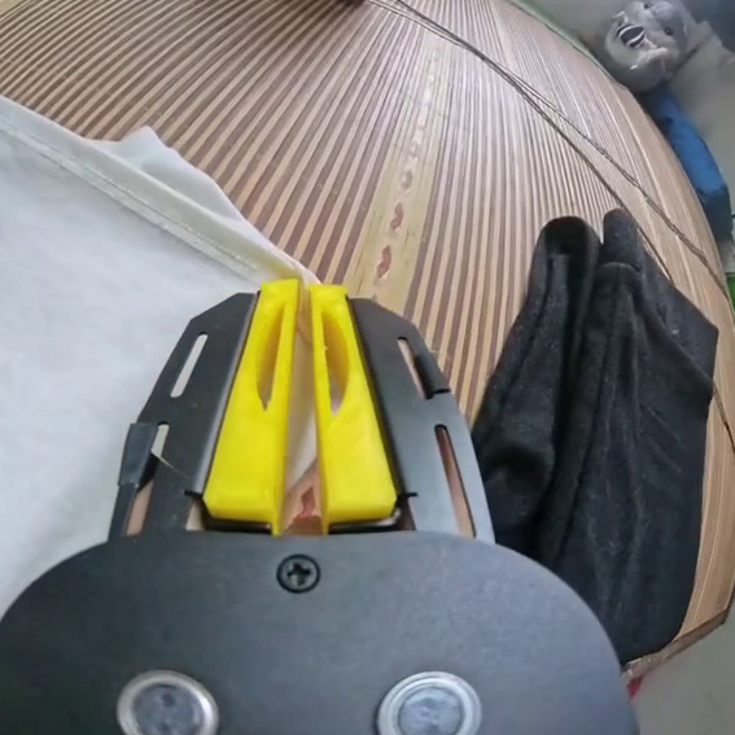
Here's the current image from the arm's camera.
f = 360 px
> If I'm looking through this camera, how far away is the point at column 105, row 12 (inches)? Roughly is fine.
6 inches
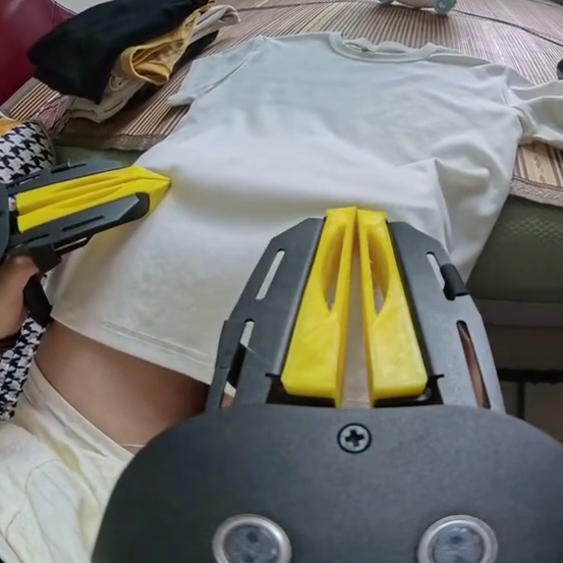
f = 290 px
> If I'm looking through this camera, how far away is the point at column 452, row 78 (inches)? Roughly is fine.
12 inches
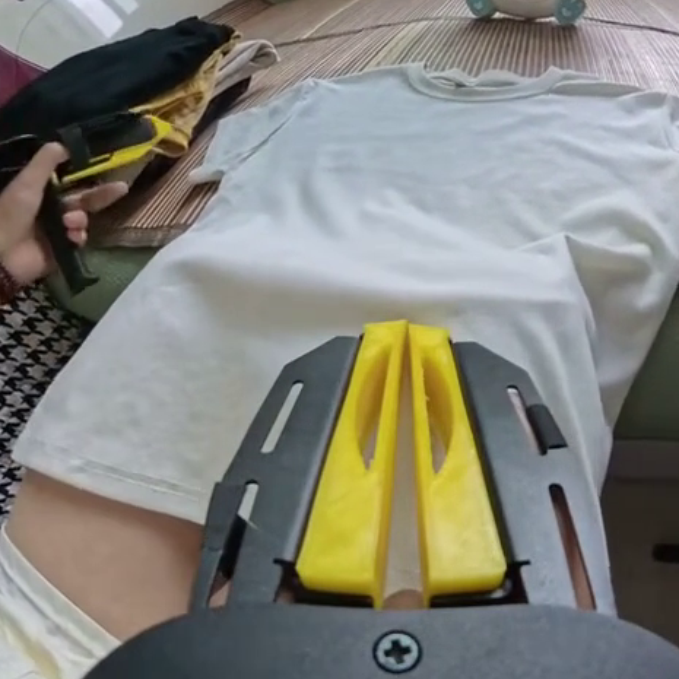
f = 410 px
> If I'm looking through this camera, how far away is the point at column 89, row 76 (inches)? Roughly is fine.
18 inches
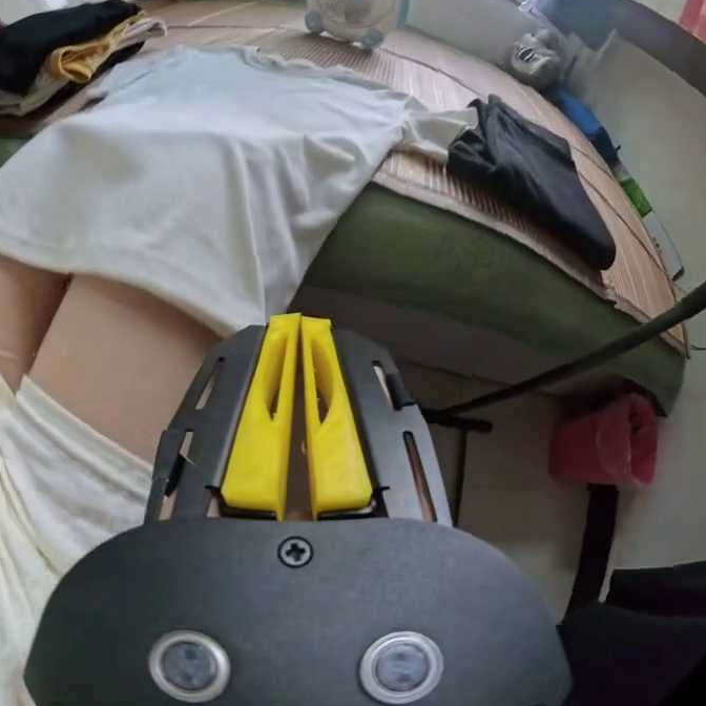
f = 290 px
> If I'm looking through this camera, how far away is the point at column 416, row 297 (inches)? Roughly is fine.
16 inches
